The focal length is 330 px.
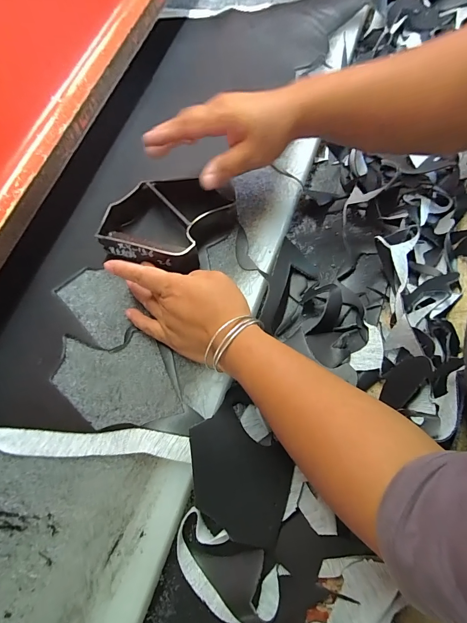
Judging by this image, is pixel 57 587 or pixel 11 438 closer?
pixel 57 587

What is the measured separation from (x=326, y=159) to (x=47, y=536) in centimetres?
55.8

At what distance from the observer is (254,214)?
1.396ft

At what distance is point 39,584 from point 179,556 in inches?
4.59

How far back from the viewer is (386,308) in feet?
1.219

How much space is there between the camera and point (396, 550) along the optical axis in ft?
0.518

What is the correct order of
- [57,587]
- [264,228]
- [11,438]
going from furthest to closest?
[264,228], [11,438], [57,587]

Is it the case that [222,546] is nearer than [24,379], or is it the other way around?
[222,546]

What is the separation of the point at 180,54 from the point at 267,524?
2.085ft

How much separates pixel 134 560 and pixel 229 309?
23.7cm

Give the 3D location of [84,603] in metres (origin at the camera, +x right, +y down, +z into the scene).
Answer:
(-0.126, 0.250, 0.260)

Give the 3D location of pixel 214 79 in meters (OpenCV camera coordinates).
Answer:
(-0.021, -0.331, 0.541)

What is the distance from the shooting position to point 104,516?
28.8 centimetres

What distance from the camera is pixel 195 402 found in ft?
1.077

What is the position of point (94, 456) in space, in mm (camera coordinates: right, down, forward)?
(-130, 142, 309)

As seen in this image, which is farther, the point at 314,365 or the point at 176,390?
the point at 176,390

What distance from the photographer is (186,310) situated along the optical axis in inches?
12.34

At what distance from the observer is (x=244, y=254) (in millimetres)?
402

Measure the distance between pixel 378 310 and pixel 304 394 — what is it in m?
0.181

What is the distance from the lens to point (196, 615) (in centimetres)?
26.8

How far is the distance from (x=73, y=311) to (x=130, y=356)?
8.6 centimetres

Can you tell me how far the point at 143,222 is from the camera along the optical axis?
0.425 meters

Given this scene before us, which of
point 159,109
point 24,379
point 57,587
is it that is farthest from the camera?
point 159,109
